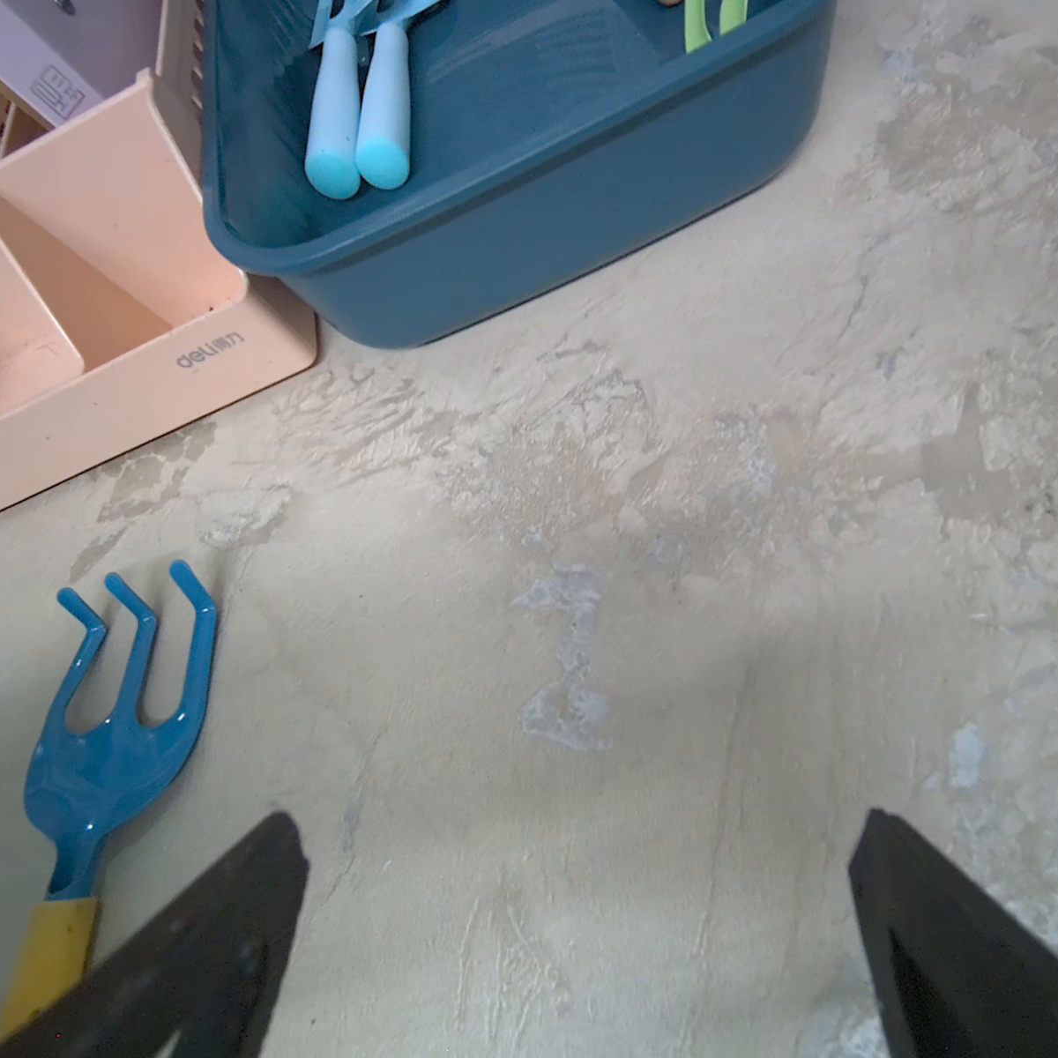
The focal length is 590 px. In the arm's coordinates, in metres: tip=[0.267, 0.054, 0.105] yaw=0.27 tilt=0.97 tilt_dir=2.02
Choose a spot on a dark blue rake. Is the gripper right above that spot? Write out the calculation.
Dark blue rake: at (110, 762)
Going straight down, the gripper lands at: (665, 861)
Offset right in the image ≈ -0.214 m
Offset up in the image ≈ 0.030 m
Image right, in the arm's axes = (cos(yaw), sin(yaw)) = (cos(0.27), sin(0.27)) = (0.964, 0.267)
Image up, in the arm's axes = (-sin(yaw), cos(yaw)) = (-0.267, 0.964)
Move = offset right × image right + offset up × image up = -0.214 × (0.964, 0.267) + 0.030 × (-0.267, 0.964) = (-0.214, -0.028) m
Goal = tip + move = (0.267, 0.054) + (-0.214, -0.028) = (0.053, 0.026) m
Length of the move = √((-0.214)² + (-0.028)²) = 0.216 m
Lined up (within 0.02 m)? 0.216 ≥ 0.02, so no
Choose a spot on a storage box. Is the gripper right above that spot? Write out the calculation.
Storage box: at (569, 255)
Going straight down, the gripper lands at: (665, 861)
Offset right in the image ≈ -0.020 m
Offset up in the image ≈ 0.193 m
Image right, in the arm's axes = (cos(yaw), sin(yaw)) = (cos(0.27), sin(0.27)) = (0.964, 0.267)
Image up, in the arm's axes = (-sin(yaw), cos(yaw)) = (-0.267, 0.964)
Move = offset right × image right + offset up × image up = -0.020 × (0.964, 0.267) + 0.193 × (-0.267, 0.964) = (-0.071, 0.181) m
Goal = tip + move = (0.267, 0.054) + (-0.071, 0.181) = (0.196, 0.235) m
Length of the move = √((-0.071)² + 0.181²) = 0.194 m
Lined up (within 0.02 m)? 0.194 ≥ 0.02, so no
